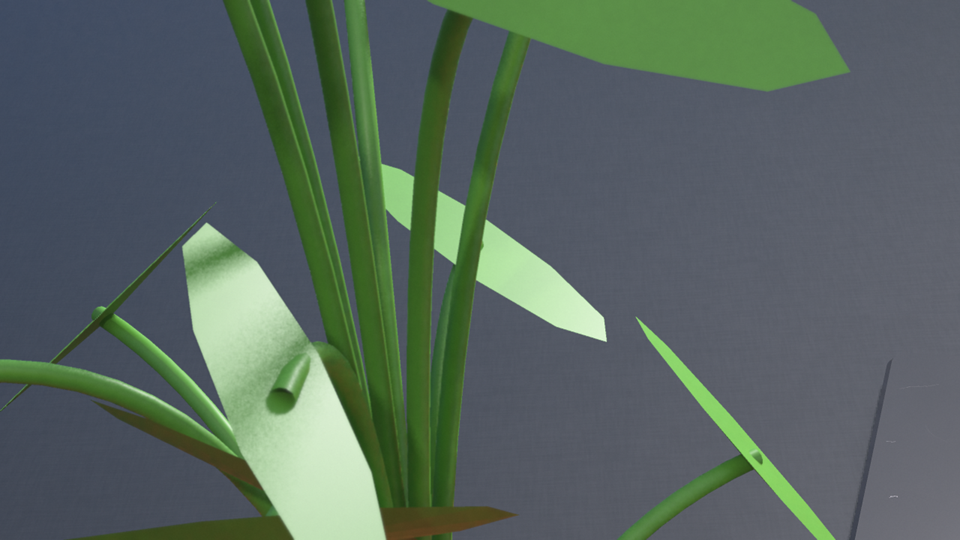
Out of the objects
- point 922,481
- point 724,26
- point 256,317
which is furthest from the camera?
point 922,481

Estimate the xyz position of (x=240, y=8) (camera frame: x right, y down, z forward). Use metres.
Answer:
(-0.037, -0.040, 0.352)

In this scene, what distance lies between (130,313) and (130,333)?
53.7cm

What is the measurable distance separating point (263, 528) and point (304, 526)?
3.9 cm

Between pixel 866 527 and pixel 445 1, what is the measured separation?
53.9 centimetres

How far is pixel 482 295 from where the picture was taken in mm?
1019

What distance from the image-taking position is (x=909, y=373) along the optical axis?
0.897m

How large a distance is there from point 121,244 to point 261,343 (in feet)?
2.584

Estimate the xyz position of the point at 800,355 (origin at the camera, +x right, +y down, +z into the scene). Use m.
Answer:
(0.132, 0.035, 0.945)

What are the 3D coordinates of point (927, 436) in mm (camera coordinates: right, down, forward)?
(165, 62, 850)

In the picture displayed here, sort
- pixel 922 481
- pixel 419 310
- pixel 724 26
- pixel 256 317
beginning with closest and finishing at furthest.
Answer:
pixel 724 26
pixel 256 317
pixel 419 310
pixel 922 481

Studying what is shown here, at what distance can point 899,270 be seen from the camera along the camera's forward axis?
1.015m

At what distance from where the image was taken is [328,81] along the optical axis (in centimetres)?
35.5

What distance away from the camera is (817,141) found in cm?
116.3

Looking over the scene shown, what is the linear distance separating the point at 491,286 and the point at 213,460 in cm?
8.7

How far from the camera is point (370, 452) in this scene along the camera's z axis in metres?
0.380

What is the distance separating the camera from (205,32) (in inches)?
54.81

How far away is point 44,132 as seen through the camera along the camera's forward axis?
1.248 metres

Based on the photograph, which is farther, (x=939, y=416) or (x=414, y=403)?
(x=939, y=416)

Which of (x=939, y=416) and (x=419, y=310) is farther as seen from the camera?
(x=939, y=416)

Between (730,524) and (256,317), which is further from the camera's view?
(730,524)

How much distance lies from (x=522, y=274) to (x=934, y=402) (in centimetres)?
45.9

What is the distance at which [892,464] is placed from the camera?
833 millimetres
